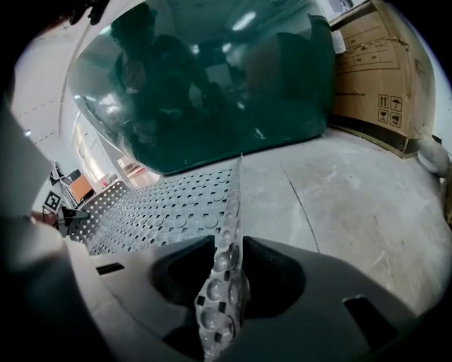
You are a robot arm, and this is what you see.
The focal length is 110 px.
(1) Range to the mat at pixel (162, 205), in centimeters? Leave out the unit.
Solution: 23.1
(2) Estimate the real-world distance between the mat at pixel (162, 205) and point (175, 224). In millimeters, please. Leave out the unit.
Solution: 90
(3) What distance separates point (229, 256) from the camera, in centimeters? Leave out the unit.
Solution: 11.2
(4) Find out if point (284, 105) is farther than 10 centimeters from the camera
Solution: yes
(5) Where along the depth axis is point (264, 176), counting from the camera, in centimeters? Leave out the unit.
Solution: 21.6
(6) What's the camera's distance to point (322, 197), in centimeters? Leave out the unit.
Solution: 13.1
